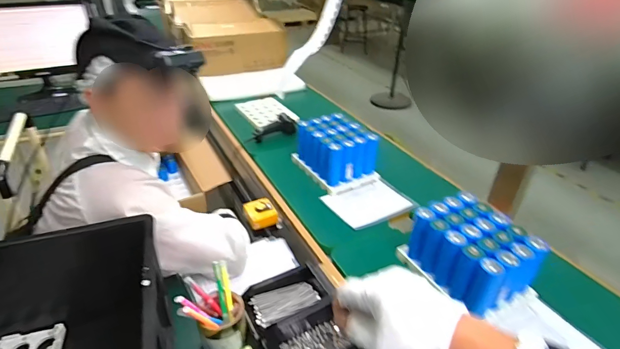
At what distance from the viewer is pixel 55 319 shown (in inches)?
30.15

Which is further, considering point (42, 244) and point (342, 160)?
point (342, 160)

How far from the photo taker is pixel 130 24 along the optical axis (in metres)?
0.726

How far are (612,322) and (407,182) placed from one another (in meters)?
0.689

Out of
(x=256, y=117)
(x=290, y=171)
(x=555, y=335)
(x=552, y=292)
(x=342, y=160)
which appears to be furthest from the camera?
(x=256, y=117)

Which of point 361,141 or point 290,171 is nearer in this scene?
point 361,141

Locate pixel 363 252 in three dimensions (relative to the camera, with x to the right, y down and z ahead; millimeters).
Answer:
(131, 189, 901)

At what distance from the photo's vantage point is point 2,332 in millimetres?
729

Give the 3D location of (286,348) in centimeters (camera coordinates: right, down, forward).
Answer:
(-4.5, 33.2, 70.8)

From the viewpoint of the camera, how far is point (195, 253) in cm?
79.9

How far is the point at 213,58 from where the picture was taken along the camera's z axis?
1.945 metres

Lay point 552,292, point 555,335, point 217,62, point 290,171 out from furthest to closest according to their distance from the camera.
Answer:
point 217,62 > point 290,171 > point 552,292 > point 555,335

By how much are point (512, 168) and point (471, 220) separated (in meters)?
0.348

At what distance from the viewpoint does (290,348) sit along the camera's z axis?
2.340ft

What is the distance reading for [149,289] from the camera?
547 mm

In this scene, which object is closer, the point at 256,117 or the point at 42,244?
the point at 42,244

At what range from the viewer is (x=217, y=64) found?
77.48 inches

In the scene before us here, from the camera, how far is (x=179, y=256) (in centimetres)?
79.7

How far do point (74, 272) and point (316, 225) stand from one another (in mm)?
563

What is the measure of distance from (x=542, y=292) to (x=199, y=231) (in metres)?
0.809

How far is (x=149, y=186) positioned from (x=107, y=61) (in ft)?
0.828

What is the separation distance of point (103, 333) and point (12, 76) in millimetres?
1549

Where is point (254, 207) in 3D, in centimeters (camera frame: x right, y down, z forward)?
(-15.5, 9.3, 103.6)
